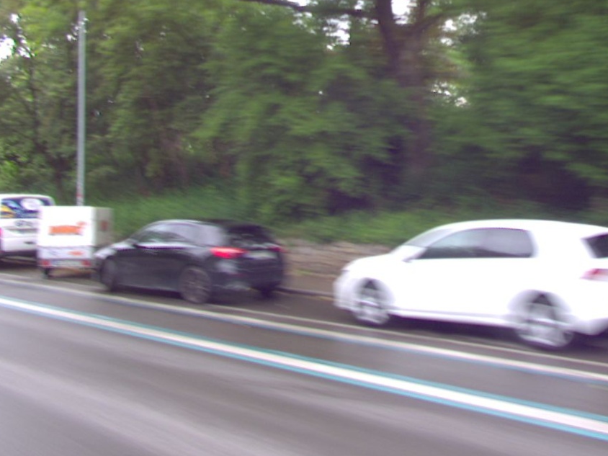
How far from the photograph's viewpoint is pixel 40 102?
92.6 ft

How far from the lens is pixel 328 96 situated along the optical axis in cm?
1883

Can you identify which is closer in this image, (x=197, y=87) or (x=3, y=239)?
(x=3, y=239)

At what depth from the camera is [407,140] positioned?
60.1 feet

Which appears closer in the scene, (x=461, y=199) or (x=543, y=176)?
(x=543, y=176)

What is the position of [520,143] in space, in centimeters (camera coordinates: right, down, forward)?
(385, -145, 1239)

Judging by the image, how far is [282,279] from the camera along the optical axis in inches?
514

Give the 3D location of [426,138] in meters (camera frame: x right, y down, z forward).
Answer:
(3.19, -2.26, 18.38)

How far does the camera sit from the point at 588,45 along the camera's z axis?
10818 mm

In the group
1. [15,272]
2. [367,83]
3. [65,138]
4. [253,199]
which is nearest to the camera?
[367,83]

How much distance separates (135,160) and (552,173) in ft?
55.5

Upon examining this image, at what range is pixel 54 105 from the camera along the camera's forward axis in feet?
87.7

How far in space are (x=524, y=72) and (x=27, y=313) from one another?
8743 millimetres

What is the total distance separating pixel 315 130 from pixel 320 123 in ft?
0.80

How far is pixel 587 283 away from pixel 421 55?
12.2 metres

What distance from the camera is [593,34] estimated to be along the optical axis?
10.8 m

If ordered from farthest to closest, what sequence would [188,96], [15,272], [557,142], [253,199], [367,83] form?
[188,96] → [15,272] → [253,199] → [367,83] → [557,142]

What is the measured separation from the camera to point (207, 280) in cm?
1230

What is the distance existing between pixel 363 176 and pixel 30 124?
16414 mm

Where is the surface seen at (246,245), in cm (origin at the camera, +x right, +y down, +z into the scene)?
(-96, 28, 1258)

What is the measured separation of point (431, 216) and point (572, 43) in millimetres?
5280

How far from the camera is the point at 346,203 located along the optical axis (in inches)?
748

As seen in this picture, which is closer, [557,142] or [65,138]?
[557,142]
